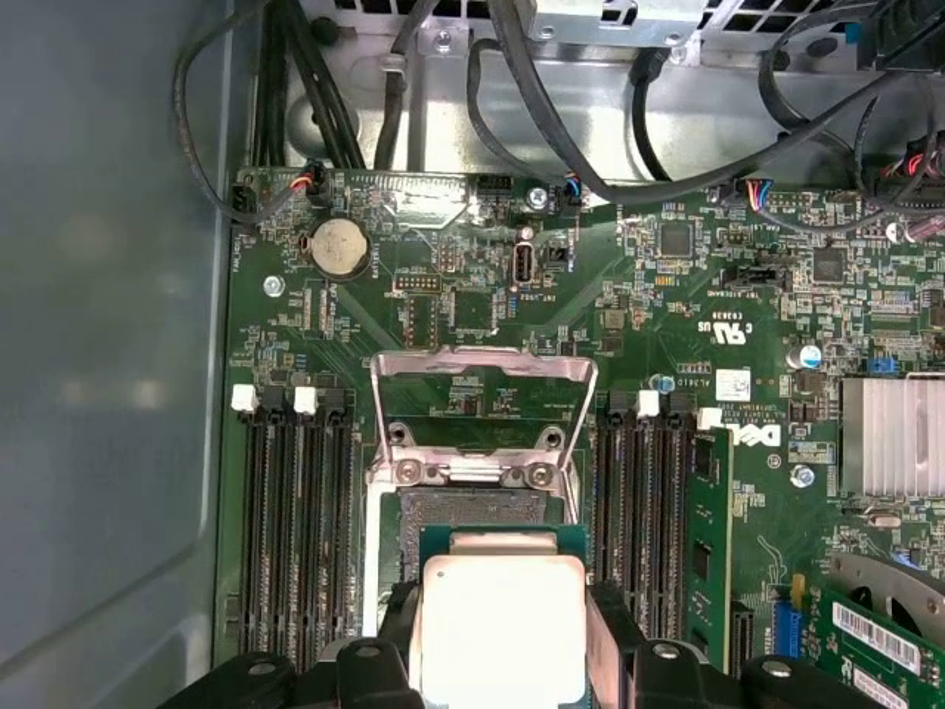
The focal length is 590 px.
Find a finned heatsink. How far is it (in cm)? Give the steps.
Location: (894, 435)
Edges: (893, 378), (893, 495)
Apparent span = 495 − 378 = 117 px
True span ≈ 4.0 cm
Distance = focal length × true span / apparent span = 590 × 4.0 / 117 = 20.2 cm
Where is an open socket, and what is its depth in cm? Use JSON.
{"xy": [476, 508], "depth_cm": 20.5}
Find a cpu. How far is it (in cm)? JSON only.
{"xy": [498, 628], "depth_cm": 14.8}
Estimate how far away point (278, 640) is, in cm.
20.5
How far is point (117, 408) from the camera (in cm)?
14.6
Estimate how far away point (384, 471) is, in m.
0.207
